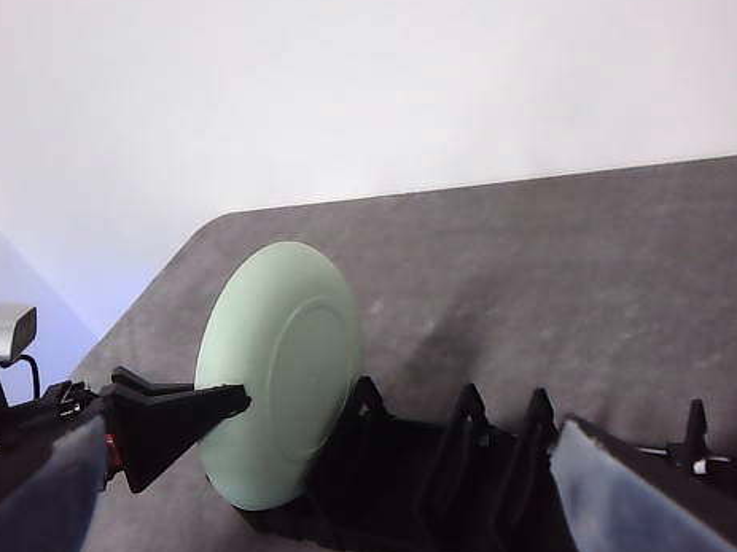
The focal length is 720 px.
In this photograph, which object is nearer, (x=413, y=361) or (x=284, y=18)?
(x=413, y=361)

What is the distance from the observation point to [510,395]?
0.593 meters

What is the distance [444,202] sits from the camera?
0.865 m

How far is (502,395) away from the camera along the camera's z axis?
597 millimetres

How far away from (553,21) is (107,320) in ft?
3.831

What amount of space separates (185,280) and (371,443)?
509 mm

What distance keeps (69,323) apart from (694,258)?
4.346ft

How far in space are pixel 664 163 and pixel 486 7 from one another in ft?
0.778

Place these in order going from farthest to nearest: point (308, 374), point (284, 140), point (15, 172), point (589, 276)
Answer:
1. point (15, 172)
2. point (284, 140)
3. point (589, 276)
4. point (308, 374)

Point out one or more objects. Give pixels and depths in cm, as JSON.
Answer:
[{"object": "green plate", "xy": [279, 373], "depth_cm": 46.6}]

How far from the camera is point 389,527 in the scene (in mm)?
525

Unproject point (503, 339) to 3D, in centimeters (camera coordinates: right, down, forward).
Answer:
(12.0, 5.7, 64.4)

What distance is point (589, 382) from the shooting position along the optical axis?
22.38 inches

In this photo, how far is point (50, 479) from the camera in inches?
4.09

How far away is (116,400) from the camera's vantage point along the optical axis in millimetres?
390

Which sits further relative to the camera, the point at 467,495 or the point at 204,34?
the point at 204,34

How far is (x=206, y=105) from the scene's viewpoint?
952mm

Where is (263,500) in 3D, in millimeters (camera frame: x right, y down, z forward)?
(-71, 153, 483)
